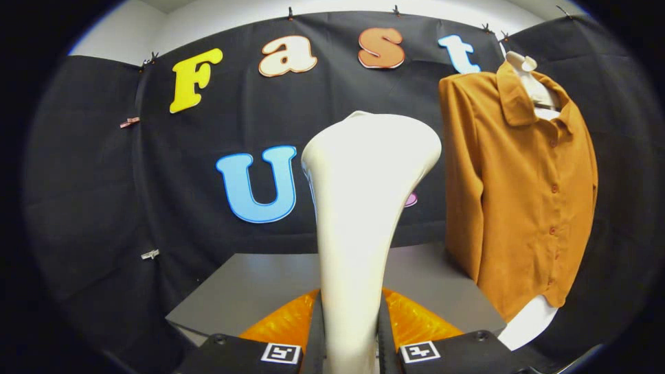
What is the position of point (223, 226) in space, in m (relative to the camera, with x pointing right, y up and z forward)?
(-0.465, -0.188, 0.864)

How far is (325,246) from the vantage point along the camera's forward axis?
12.2cm

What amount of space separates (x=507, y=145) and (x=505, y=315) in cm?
38.1

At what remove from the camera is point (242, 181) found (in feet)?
2.761

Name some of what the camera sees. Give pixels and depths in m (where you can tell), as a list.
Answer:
- shirt [517, 192]: 0.285 m
- garment steamer [363, 200]: 0.124 m
- white mannequin form [527, 322]
- grey tabletop [251, 288]: 0.359 m

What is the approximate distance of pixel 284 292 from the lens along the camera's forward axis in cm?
34.5

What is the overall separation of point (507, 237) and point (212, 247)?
104.6 cm

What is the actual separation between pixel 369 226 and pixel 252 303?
311 mm

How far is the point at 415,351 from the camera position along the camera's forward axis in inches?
2.22

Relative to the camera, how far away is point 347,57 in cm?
79.2

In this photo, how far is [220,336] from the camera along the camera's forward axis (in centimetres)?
6.4

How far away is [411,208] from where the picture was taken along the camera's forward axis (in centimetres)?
81.8

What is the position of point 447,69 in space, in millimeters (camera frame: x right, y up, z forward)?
(507, 626, 794)

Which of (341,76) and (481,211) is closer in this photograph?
(481,211)

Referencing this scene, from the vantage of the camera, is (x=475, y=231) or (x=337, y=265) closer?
(x=337, y=265)

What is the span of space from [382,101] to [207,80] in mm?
765

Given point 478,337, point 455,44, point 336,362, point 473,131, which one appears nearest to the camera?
point 478,337

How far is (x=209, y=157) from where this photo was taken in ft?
2.692
